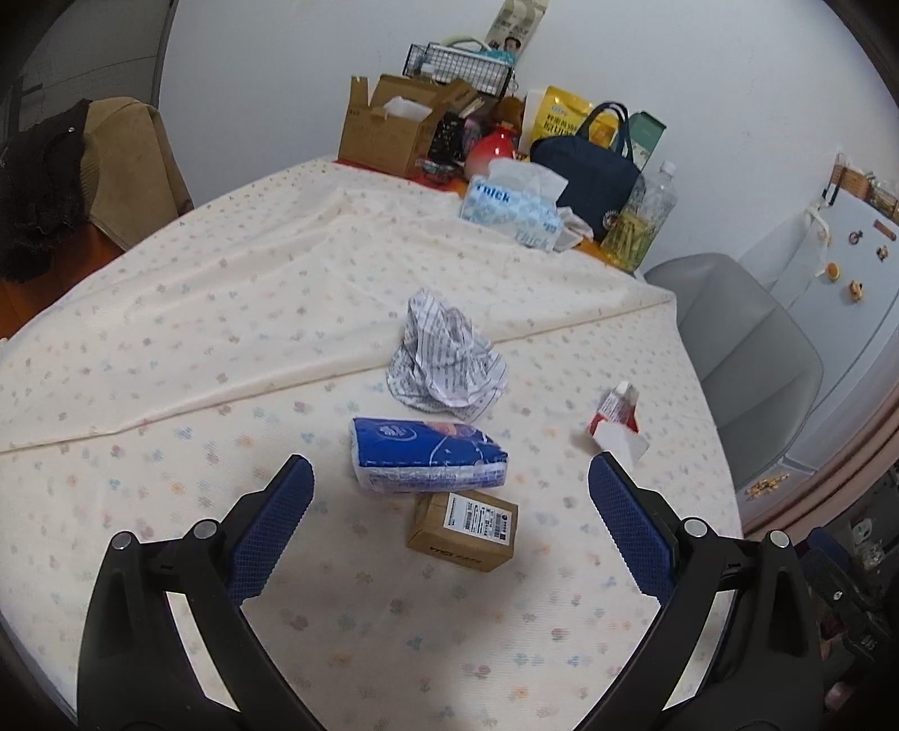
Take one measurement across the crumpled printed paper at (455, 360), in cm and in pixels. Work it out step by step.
Actual size ≈ 6.9 cm
Endpoints: (399, 343), (505, 375)
Size in the image = √((505 − 399)² + (375 − 343)²) = 111 px
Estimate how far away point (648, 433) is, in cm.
27.0
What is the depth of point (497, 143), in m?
0.56
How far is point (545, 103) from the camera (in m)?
0.61
